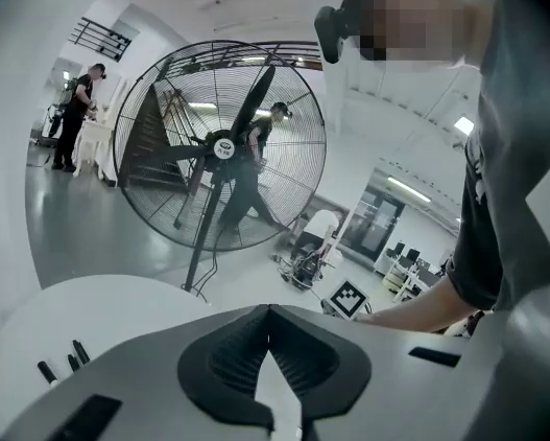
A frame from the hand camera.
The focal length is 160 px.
the spot at [214, 87] compared to the spot at [268, 272], nearer ... the spot at [214, 87]
Distance (the spot at [273, 155], the spot at [406, 263]) ... 4.23 metres
distance between the spot at [320, 90] and the spot at [214, 87] ... 2.37 metres
the spot at [341, 108] depth estimate ... 2.11 metres
the spot at [320, 90] depth value ... 1.95 metres
depth to the spot at [406, 263] ... 3.08 metres
the spot at [287, 355] observed depth ... 0.08 metres
straight-line distance the spot at [287, 355] to the spot at [268, 272] ... 2.27 metres
